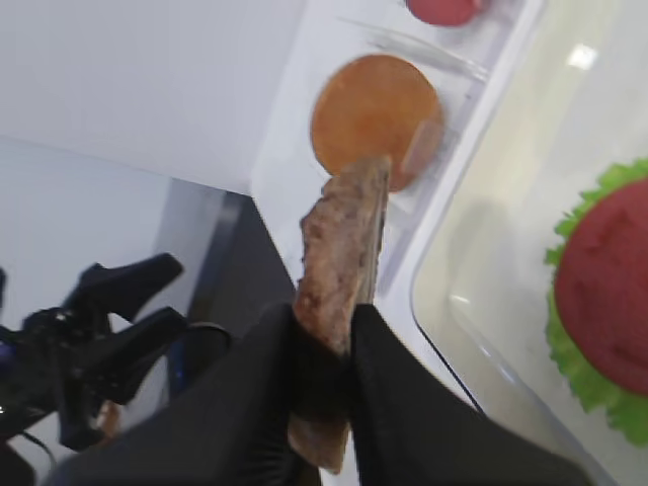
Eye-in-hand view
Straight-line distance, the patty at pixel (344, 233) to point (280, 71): 27.2 inches.
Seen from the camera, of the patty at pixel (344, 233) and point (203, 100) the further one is point (203, 100).
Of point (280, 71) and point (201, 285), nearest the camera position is point (280, 71).
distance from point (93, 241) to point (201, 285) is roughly 22.4 inches
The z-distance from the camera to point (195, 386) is 3.1 inches.
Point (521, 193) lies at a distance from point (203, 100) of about 21.9 inches.
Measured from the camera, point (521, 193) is 11.4 inches away.
